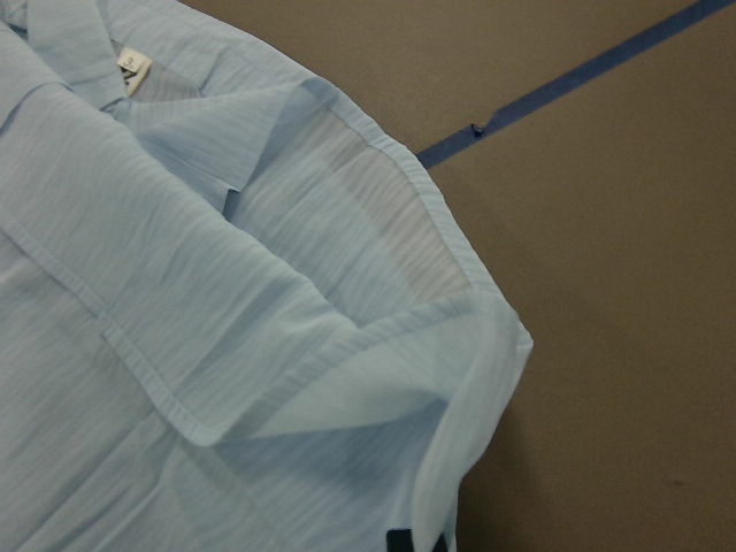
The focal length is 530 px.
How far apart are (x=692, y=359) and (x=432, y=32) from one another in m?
0.196

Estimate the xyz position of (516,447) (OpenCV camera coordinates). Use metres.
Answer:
(0.056, 0.066, 0.201)

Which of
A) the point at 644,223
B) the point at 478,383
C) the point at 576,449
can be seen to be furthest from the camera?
the point at 644,223

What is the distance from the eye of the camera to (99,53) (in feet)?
1.007

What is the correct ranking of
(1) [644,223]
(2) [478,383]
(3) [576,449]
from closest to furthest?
(2) [478,383], (3) [576,449], (1) [644,223]

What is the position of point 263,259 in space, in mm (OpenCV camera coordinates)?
(-44, -6, 223)

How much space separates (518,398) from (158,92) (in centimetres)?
24.2

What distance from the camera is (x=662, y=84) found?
24.7cm

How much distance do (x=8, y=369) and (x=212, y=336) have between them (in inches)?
3.89

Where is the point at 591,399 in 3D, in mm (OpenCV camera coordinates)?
(85, 48, 203)

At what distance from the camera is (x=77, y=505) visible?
0.689ft

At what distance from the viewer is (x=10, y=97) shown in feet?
0.928

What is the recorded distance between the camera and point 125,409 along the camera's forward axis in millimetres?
223

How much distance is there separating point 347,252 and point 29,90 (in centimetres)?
19.7

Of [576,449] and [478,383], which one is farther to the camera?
[576,449]

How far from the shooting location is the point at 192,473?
21.1cm

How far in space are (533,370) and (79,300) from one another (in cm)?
20.2

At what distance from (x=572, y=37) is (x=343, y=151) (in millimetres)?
127

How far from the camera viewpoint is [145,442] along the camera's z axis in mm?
216

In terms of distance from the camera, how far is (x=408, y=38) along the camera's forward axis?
277 mm

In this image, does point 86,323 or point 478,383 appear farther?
point 86,323

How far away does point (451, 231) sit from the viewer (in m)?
0.231

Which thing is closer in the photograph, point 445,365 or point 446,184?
point 445,365
